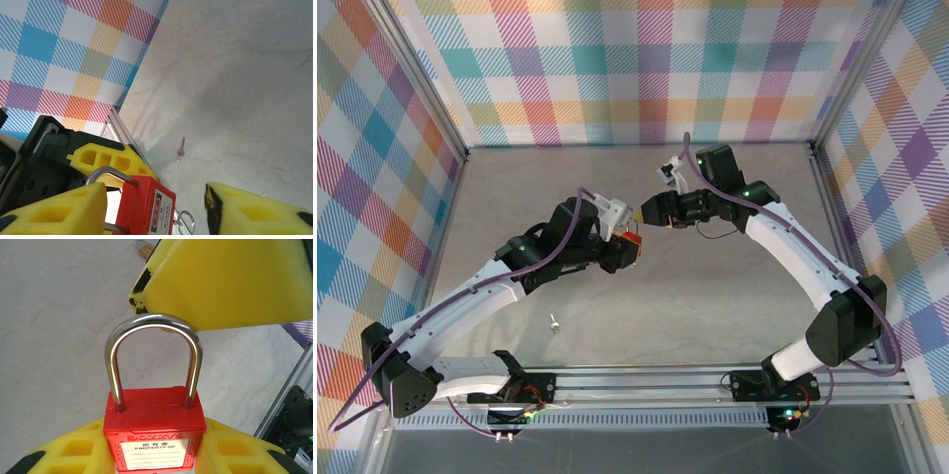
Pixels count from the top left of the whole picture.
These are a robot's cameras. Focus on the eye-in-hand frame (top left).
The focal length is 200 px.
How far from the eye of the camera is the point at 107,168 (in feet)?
0.397

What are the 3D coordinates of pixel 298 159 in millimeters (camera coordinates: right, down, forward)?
(198, 59, 285)

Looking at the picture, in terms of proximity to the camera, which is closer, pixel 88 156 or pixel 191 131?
pixel 88 156

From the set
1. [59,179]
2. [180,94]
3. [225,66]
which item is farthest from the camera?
[180,94]

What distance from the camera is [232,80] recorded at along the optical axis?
0.389 m

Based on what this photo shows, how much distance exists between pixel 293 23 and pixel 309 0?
34 millimetres

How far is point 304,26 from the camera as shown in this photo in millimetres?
309

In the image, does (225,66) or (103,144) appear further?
(225,66)

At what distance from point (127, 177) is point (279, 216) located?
0.086 metres

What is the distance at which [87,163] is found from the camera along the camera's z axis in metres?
0.143

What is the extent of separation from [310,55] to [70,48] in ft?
1.930

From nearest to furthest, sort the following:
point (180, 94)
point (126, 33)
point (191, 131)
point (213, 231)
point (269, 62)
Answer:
point (213, 231) < point (269, 62) < point (191, 131) < point (180, 94) < point (126, 33)

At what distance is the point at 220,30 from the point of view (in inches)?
17.06

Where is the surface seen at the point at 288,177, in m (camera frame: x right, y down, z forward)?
(0.187, 0.085, 0.291)

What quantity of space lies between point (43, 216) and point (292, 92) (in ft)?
1.135

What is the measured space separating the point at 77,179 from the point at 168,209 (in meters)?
0.084

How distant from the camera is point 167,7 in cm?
60.6

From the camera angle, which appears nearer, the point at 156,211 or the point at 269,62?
the point at 156,211

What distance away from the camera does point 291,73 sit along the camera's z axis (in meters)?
0.312

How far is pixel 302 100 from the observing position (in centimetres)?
29.4

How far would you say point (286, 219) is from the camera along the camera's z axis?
6.2 centimetres

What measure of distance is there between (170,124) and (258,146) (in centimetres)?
22.1

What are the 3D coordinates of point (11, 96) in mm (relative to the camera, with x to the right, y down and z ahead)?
(-442, -65, 602)
